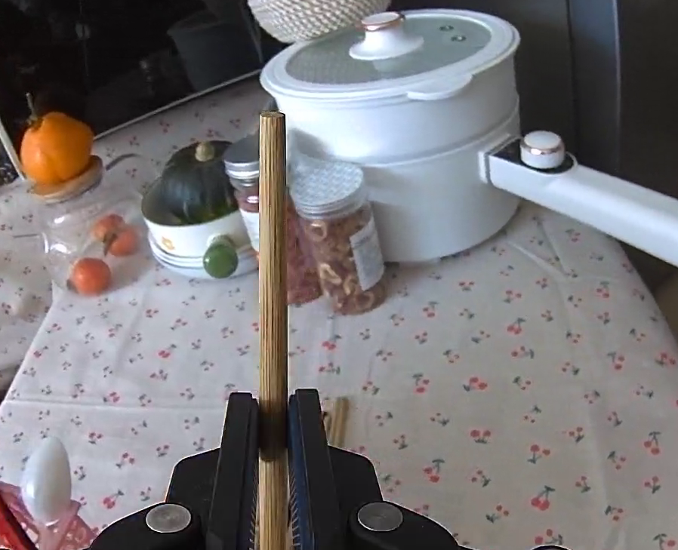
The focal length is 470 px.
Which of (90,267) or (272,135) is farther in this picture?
(90,267)

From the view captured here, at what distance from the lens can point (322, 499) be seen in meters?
0.083

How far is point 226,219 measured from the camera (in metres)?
0.493

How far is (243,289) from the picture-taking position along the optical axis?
0.528 m

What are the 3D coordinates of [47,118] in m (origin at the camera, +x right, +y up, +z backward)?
(-0.289, 0.158, -0.487)

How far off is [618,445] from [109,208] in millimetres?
521

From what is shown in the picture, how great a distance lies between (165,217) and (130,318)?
0.107 meters

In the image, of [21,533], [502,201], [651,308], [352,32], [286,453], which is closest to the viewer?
[286,453]

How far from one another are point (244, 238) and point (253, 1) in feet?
0.811

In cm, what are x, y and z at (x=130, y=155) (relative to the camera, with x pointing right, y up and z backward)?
(-23.7, 13.8, -59.5)

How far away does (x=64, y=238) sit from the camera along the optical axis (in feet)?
1.764

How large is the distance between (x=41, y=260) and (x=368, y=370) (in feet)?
1.690

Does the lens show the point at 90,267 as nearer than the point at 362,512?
No

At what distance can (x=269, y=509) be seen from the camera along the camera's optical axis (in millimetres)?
118

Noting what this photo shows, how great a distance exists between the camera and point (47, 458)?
24.5 cm

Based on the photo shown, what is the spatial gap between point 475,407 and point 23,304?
624 millimetres

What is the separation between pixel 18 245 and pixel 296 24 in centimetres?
47.5

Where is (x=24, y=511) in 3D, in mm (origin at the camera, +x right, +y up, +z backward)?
(-181, -143, -268)

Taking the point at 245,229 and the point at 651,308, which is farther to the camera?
the point at 245,229

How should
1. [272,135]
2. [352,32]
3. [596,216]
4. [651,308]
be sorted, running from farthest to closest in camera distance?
[352,32] → [651,308] → [596,216] → [272,135]

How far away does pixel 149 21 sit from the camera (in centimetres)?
58.4

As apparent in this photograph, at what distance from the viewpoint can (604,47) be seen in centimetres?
52.6

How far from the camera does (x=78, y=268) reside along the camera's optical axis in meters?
0.554
